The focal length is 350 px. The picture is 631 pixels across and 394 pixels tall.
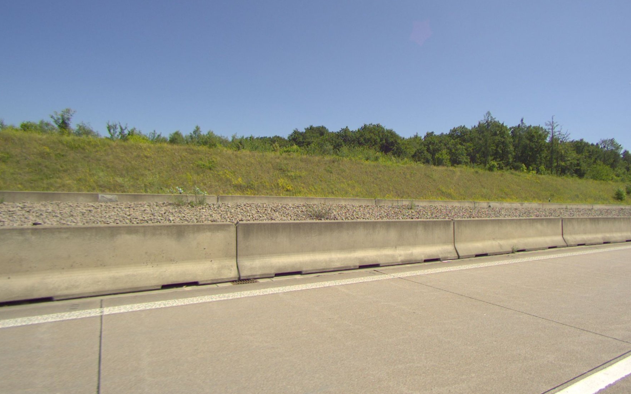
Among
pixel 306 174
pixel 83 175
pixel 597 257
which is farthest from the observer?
pixel 306 174

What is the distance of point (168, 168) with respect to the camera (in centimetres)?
3103

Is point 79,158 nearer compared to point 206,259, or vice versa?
point 206,259

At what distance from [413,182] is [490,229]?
36032mm

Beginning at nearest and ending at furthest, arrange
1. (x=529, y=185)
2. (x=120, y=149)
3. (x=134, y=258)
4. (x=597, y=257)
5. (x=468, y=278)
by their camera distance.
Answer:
(x=134, y=258)
(x=468, y=278)
(x=597, y=257)
(x=120, y=149)
(x=529, y=185)

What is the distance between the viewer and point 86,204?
8.01m

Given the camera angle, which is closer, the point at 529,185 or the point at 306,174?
the point at 306,174

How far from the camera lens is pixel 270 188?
3336 centimetres

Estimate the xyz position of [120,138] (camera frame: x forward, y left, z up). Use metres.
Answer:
(35.47, 19.49, 5.66)

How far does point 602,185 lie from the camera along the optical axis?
7819 centimetres

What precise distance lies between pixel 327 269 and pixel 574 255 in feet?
25.1

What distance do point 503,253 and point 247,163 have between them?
29.4 meters

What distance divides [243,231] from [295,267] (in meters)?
1.28

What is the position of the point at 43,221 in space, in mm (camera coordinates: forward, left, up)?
(6276, 4806, -412)

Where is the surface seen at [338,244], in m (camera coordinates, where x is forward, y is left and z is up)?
(7.68, -0.50, -1.00)

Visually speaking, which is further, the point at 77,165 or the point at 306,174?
the point at 306,174

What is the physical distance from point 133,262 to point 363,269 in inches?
175

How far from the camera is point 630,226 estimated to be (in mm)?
15580

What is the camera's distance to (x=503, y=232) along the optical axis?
35.5 feet

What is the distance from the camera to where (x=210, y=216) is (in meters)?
7.91

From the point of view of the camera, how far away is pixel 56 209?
7219mm

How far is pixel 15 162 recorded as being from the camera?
25.9 meters

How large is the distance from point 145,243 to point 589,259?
10.6 meters
